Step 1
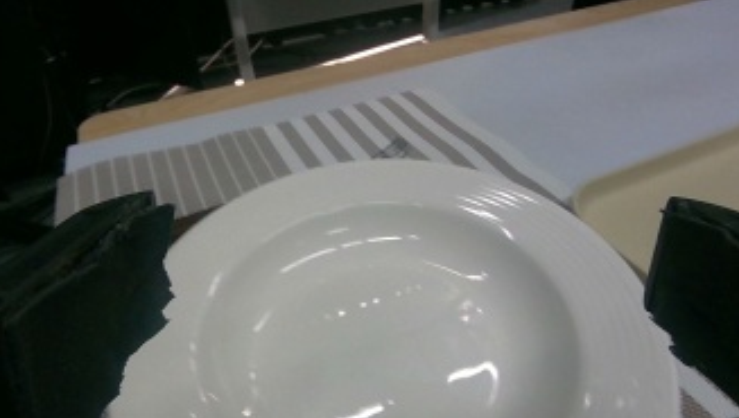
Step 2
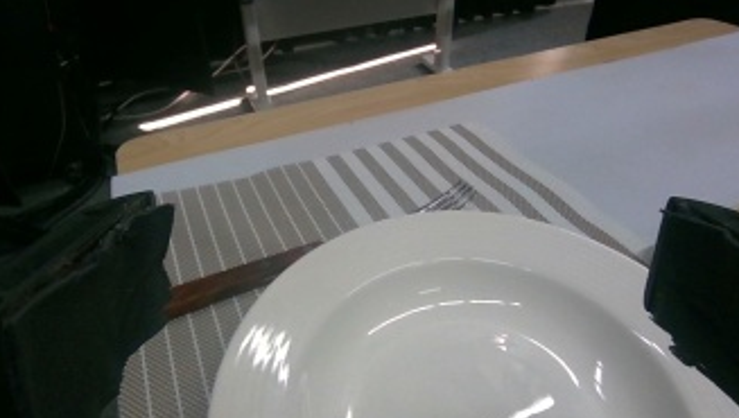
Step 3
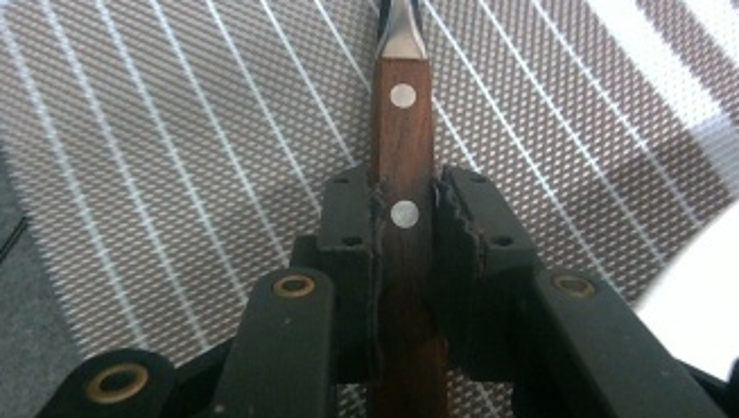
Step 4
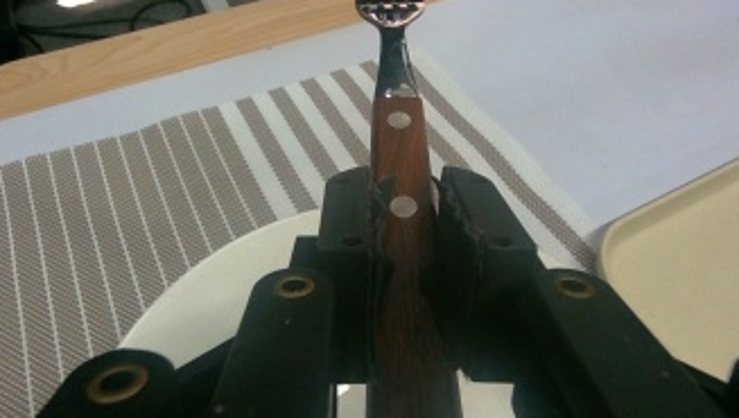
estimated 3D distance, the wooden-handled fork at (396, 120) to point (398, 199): 3 centimetres
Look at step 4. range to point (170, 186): 27 centimetres
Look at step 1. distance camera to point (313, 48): 209 centimetres
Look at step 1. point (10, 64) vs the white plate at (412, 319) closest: the white plate at (412, 319)
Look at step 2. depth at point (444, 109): 45 centimetres
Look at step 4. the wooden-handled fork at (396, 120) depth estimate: 13 centimetres
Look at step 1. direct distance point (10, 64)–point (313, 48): 118 centimetres
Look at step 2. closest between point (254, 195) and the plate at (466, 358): the plate at (466, 358)
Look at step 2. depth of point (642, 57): 54 centimetres
